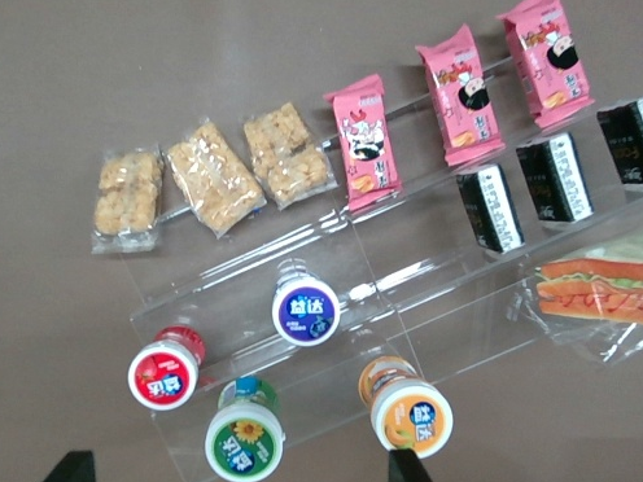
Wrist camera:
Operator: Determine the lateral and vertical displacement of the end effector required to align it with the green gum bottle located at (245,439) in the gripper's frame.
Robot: Left: 1.4 cm and down: 8.0 cm.
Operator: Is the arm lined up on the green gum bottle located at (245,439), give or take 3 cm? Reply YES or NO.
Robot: NO.
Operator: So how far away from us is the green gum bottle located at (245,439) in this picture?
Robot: 34.7 cm.
